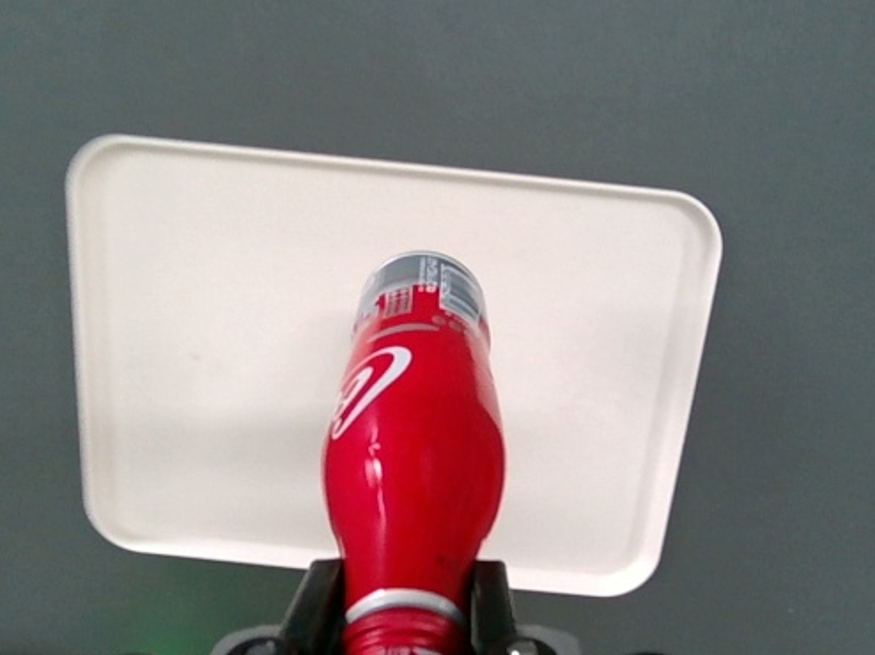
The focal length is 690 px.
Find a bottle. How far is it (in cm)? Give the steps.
Position in the image: (411, 446)
Edges: (330, 511), (496, 511)
Size in the image = 496 - 330 = 166 px
True size: about 3.8 cm
Depth = focal length * true size / size in the image = 690 * 3.8 / 166 = 15.8 cm
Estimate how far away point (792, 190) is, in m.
0.401
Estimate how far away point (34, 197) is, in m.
0.412
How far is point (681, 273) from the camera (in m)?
0.413
